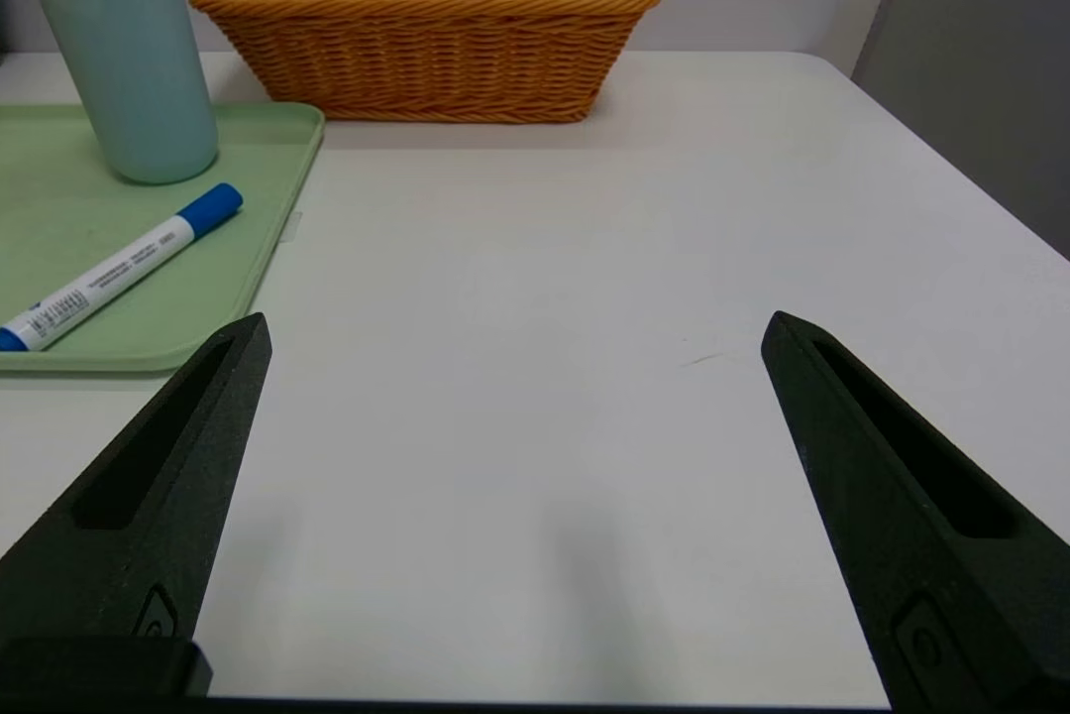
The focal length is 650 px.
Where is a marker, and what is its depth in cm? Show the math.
Location: (117, 268)
Endpoints: (1, 351), (240, 195)
Span in pixels = sqrt((240 - 1)**2 + (351 - 195)**2) = 285 px
Actual span ~ 13.7 cm
Distance from the camera = focal length * actual span / span in pixels = 650 * 13.7 / 285 = 31.2 cm
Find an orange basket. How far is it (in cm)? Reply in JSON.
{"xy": [423, 65], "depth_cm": 41.2}
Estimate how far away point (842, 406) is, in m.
0.09
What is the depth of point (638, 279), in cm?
30.7
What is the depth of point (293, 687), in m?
0.17
